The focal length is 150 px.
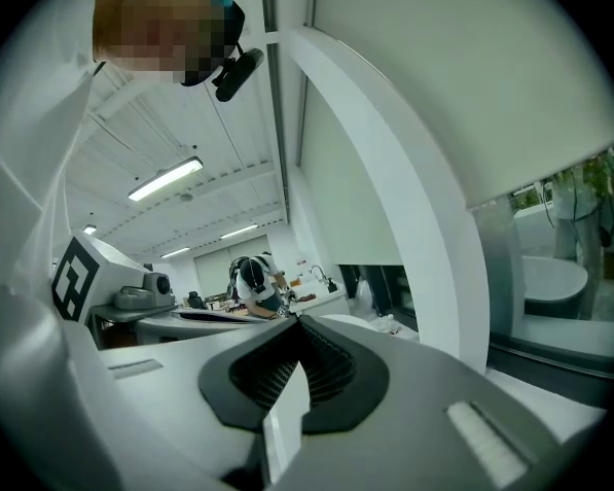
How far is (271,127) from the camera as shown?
59.55 inches

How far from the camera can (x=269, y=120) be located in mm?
1423

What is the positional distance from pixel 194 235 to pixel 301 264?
3067 mm

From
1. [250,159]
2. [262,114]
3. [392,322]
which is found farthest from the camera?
[250,159]

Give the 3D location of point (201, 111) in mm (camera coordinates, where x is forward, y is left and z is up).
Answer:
(1098, 1111, 1413)

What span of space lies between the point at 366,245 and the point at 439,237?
0.757 metres

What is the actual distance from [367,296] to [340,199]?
102.7cm

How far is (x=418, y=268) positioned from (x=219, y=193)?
3.316 metres

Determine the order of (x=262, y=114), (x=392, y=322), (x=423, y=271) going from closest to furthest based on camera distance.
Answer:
(x=423, y=271) < (x=392, y=322) < (x=262, y=114)

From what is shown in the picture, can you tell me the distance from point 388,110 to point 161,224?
4.422 metres

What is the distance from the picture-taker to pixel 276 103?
127.5 centimetres

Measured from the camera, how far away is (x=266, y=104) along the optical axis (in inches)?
47.26

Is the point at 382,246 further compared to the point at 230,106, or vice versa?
the point at 230,106

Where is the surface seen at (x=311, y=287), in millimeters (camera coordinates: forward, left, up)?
(1869, -52, -518)

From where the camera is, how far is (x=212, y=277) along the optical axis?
13.193ft

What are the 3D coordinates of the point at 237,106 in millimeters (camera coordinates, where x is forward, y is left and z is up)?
(1230, 750, 1513)

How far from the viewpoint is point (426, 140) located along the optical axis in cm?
37.2

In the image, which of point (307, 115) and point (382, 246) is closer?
point (382, 246)

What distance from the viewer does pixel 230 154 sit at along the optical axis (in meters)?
1.928

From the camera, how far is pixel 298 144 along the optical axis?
72.36 inches

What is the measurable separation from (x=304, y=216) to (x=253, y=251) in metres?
2.549

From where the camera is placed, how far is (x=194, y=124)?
47.25 inches

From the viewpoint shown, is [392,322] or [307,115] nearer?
[392,322]
